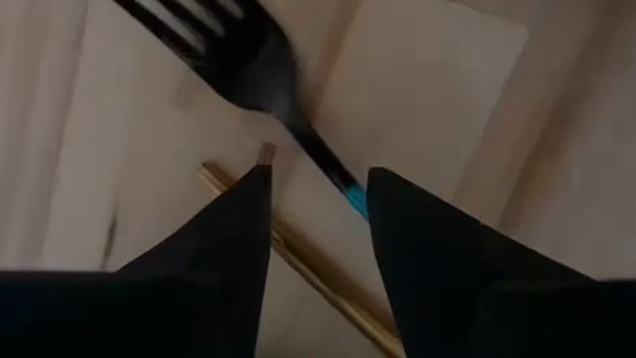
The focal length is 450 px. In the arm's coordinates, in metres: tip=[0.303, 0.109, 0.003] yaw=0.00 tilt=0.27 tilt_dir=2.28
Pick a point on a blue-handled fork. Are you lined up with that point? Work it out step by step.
Blue-handled fork: pixel (216, 28)
Where the gripper would land: (332, 177)
Error right in the picture ≈ -0.031 m
Error up in the picture ≈ 0.040 m
Picture right, in the arm's axes = (cos(yaw), sin(yaw)) = (cos(0.00), sin(0.00)) = (1.000, 0.000)
Picture up, in the arm's axes = (-sin(yaw), cos(yaw)) = (0.000, 1.000)
Move = error right × picture right + error up × picture up = -0.031 × (1.000, 0.000) + 0.040 × (0.000, 1.000) = (-0.031, 0.040) m
Goal = tip + move = (0.303, 0.109) + (-0.031, 0.040) = (0.272, 0.149) m
Distance to move = √((-0.031)² + 0.040²) = 0.051 m
Lined up (within 0.02 m)? 0.051 ≥ 0.02, so no
